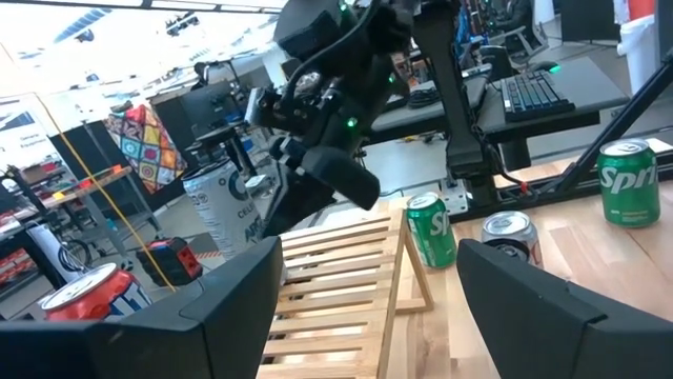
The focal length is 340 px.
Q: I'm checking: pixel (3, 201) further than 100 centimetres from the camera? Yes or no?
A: Yes
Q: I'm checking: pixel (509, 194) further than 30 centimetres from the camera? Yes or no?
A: Yes
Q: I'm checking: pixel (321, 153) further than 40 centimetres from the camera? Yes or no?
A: No
